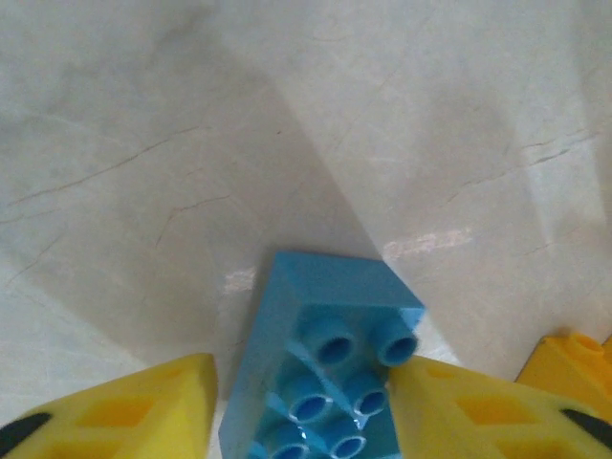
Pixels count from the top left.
What depth does the camera see the point at <60, 295> at? -> Depth: 3.5 inches.
At what distance from the camera does the blue lego @ <325, 297> appear? -> It's about 2.9 inches away.
Tell me how far into the scene the point at <149, 220> sits, measured from the camera. -> Somewhere near 3.3 inches.
Tell me the distance from the camera to the point at <91, 109>. -> Somewhere near 2.8 inches.
Where along the depth axis is the point at <223, 201>, counting from the camera? -> Its depth is about 3.3 inches.
